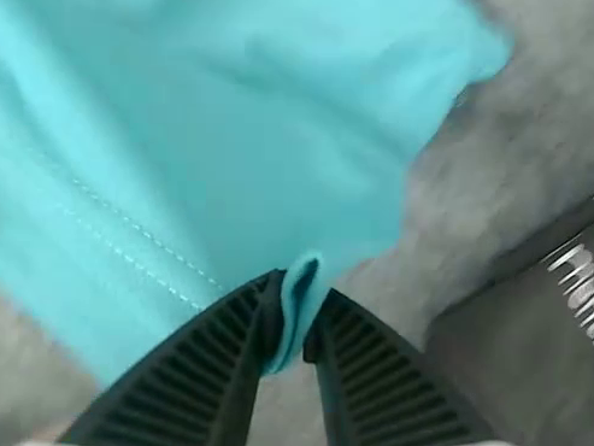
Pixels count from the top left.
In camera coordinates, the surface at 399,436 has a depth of 8.5 cm.
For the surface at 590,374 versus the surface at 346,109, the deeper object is the surface at 590,374.
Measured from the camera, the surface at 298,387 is 27.8 cm away.
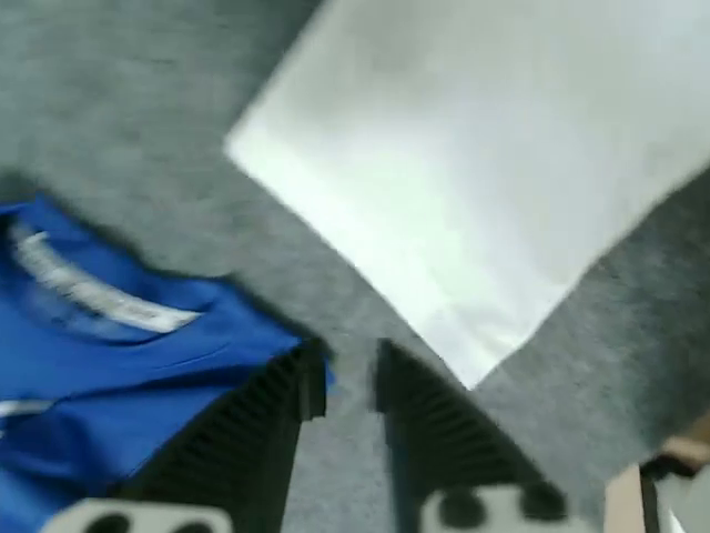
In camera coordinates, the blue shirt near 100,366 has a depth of 23.0 cm.
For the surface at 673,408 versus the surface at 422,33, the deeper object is the surface at 673,408.
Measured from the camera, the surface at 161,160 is 21.8 cm away.
